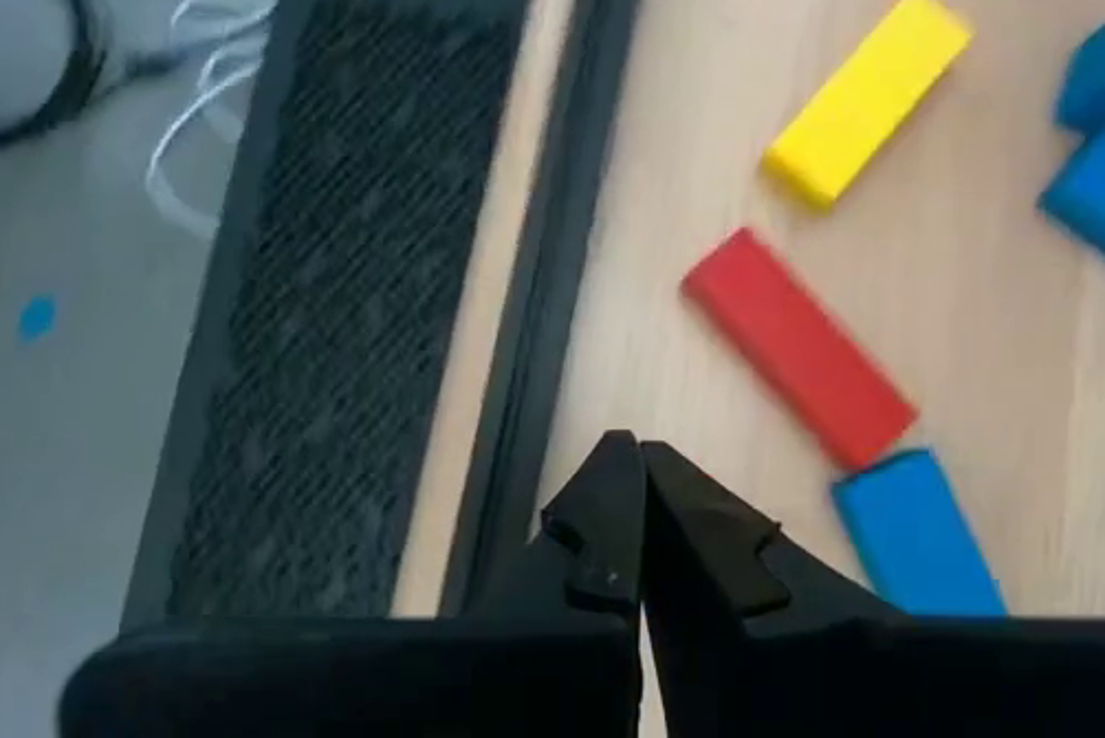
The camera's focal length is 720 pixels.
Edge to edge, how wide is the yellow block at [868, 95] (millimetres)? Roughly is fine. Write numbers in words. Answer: twenty-six millimetres
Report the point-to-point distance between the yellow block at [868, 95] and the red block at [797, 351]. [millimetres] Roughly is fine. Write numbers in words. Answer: eighty-four millimetres
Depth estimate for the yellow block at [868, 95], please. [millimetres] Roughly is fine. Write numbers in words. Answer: two hundred eighteen millimetres
